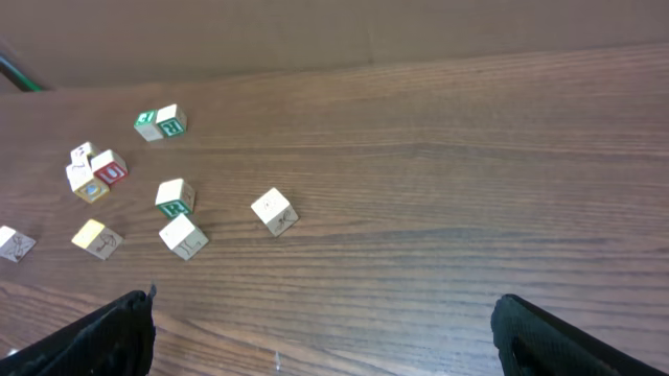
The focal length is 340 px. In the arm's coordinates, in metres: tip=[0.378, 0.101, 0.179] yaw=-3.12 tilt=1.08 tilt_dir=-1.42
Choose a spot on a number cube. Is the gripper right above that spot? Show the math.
Number cube: pixel (175, 198)
Spot straight below the gripper: below the image
Gap right in the image: about -0.217 m
Gap up in the image: about 0.179 m
Image right, in the arm's axes = (cos(yaw), sin(yaw)) = (cos(-3.12), sin(-3.12)) = (-1.000, -0.022)
Image up, in the arm's axes = (-sin(yaw), cos(yaw)) = (0.022, -1.000)
Move = gap right * image right + gap up * image up = -0.217 * (-1.000, -0.022) + 0.179 * (0.022, -1.000) = (0.221, -0.174) m
New position = tip + move = (0.378, 0.101) + (0.221, -0.174) = (0.599, -0.073) m
Distance to move = sqrt(0.221^2 + (-0.174)^2) = 0.281 m
Lined up (within 0.02 m)? 0.281 >= 0.02, so no
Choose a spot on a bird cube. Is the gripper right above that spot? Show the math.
Bird cube: pixel (273, 208)
Spot straight below the gripper: below the image
Gap right in the image: about -0.098 m
Gap up in the image: about 0.148 m
Image right, in the arm's axes = (cos(yaw), sin(yaw)) = (cos(-3.12), sin(-3.12)) = (-1.000, -0.022)
Image up, in the arm's axes = (-sin(yaw), cos(yaw)) = (0.022, -1.000)
Move = gap right * image right + gap up * image up = -0.098 * (-1.000, -0.022) + 0.148 * (0.022, -1.000) = (0.101, -0.146) m
New position = tip + move = (0.378, 0.101) + (0.101, -0.146) = (0.479, -0.045) m
Distance to move = sqrt(0.101^2 + (-0.146)^2) = 0.178 m
Lined up (within 0.02 m)? 0.178 >= 0.02, so no
